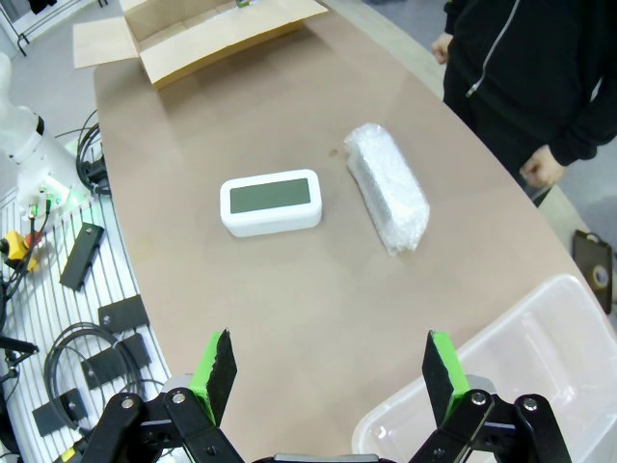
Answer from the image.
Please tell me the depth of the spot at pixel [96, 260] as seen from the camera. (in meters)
0.611

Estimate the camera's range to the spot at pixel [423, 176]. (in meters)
0.449

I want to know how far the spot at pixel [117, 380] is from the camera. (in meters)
0.504

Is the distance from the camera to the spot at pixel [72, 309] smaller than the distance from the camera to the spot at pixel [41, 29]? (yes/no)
Yes

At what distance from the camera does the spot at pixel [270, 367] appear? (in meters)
0.378

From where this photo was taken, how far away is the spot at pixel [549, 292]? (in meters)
0.338

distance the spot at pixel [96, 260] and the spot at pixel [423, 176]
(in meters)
0.601

